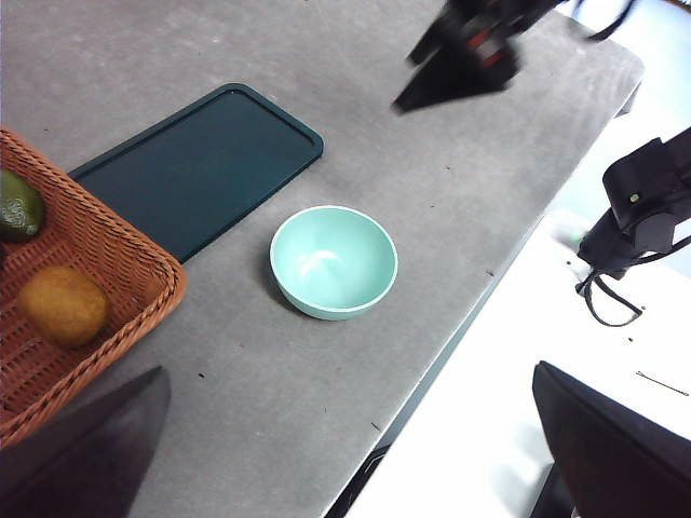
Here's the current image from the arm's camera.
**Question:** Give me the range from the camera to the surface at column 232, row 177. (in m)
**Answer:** 0.555 metres.

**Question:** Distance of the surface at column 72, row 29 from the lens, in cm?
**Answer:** 65.6 centimetres.

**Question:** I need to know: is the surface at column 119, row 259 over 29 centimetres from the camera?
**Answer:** Yes.

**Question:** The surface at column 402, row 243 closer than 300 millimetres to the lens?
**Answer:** No.

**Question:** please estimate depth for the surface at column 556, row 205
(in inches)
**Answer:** 24.6 inches.

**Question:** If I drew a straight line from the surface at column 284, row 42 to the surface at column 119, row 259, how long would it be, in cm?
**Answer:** 43.7 centimetres.

